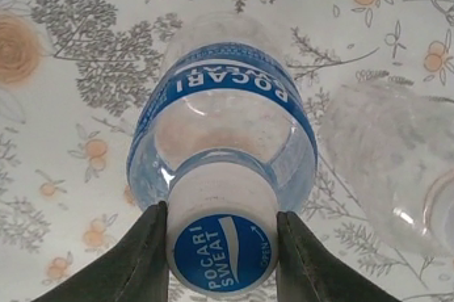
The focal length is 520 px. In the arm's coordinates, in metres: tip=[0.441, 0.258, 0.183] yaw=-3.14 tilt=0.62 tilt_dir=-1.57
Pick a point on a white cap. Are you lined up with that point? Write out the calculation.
White cap: at (222, 205)
Spot straight below the gripper: (226, 217)
Gap right in the picture ≈ -0.001 m
Gap up in the picture ≈ 0.011 m
Picture right, in the arm's axes = (cos(yaw), sin(yaw)) = (cos(-3.14), sin(-3.14)) = (-1.000, -0.002)
Picture up, in the arm's axes = (-sin(yaw), cos(yaw)) = (0.002, -1.000)
Move = gap right * picture right + gap up * picture up = -0.001 * (-1.000, -0.002) + 0.011 * (0.002, -1.000) = (0.001, -0.011) m
New position = tip + move = (0.441, 0.258) + (0.001, -0.011) = (0.442, 0.247) m
Distance to move = sqrt(0.001^2 + (-0.011)^2) = 0.011 m
Lined up (within 0.02 m)? 0.011 < 0.02, so yes
